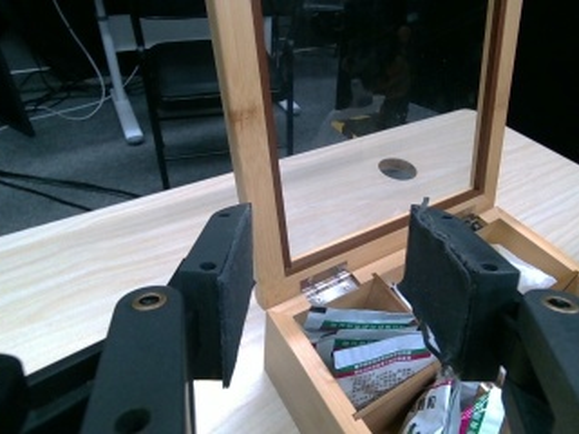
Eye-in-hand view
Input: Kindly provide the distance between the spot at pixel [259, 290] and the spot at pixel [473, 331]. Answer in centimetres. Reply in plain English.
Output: Taking depth into account, the spot at pixel [259, 290] and the spot at pixel [473, 331] are 18.3 cm apart.
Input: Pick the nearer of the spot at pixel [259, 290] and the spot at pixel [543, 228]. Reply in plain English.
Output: Between the spot at pixel [259, 290] and the spot at pixel [543, 228], the one that comes first in depth is the spot at pixel [259, 290].
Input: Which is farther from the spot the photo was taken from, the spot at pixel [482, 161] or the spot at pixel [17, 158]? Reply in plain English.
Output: Given the spot at pixel [482, 161] and the spot at pixel [17, 158], the farther one from the lens is the spot at pixel [17, 158].
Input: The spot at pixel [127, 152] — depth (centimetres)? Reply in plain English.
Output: The spot at pixel [127, 152] lies at roughly 159.8 cm from the camera.
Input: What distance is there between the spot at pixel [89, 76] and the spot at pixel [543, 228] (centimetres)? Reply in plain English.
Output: Between the spot at pixel [89, 76] and the spot at pixel [543, 228], the distance is 214.6 cm.
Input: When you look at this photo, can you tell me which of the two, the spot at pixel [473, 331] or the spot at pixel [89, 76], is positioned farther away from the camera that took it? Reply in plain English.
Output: Between the spot at pixel [473, 331] and the spot at pixel [89, 76], the one lying at greater depth is the spot at pixel [89, 76].
